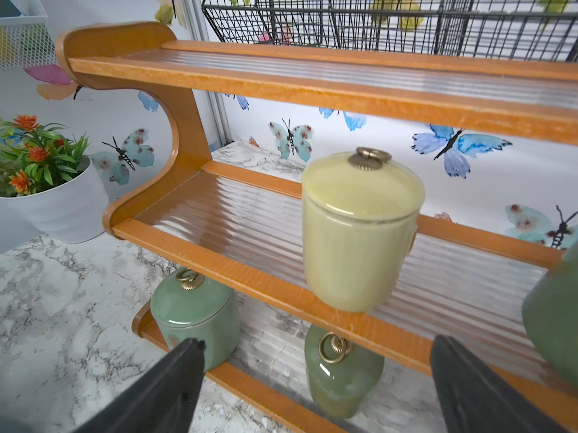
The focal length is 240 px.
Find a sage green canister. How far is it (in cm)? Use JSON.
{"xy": [193, 302], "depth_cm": 23.5}
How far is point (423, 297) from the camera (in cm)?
19.4
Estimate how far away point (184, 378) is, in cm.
8.4
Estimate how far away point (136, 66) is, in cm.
16.3
